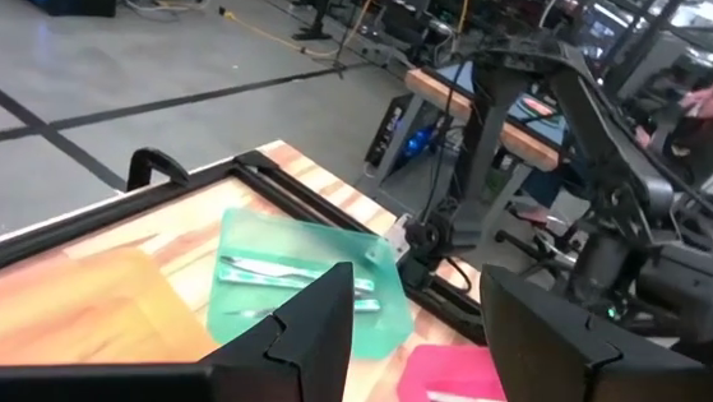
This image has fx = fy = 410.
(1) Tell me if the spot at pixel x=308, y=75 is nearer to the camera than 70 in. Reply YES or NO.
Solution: NO
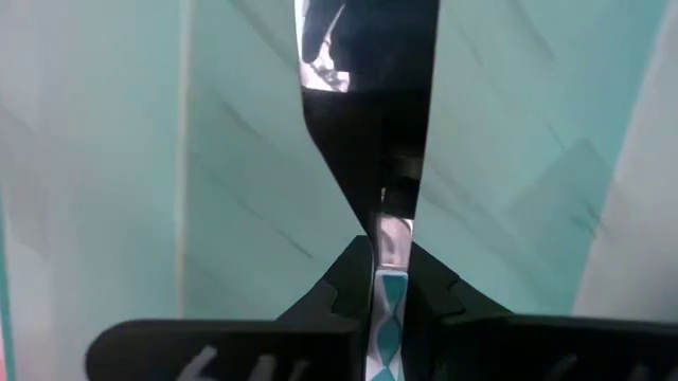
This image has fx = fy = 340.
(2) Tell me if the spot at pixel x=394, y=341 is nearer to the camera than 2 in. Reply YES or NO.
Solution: NO
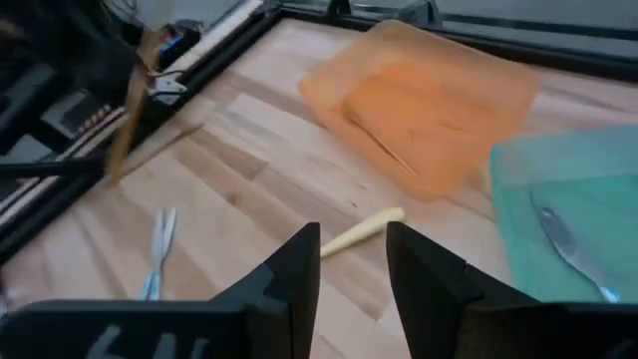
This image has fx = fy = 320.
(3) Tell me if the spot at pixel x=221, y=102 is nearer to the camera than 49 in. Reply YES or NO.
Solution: YES
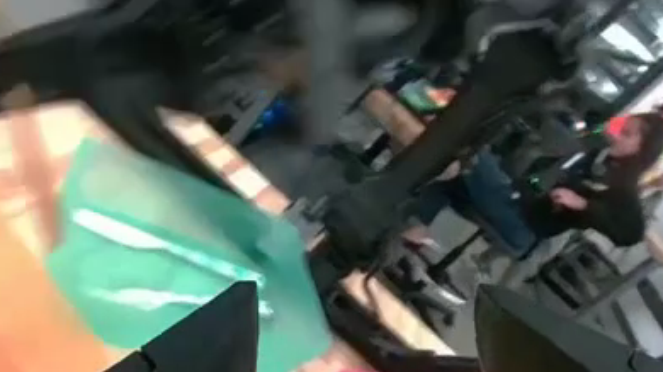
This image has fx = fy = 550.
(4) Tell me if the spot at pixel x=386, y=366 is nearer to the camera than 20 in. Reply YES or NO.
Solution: NO
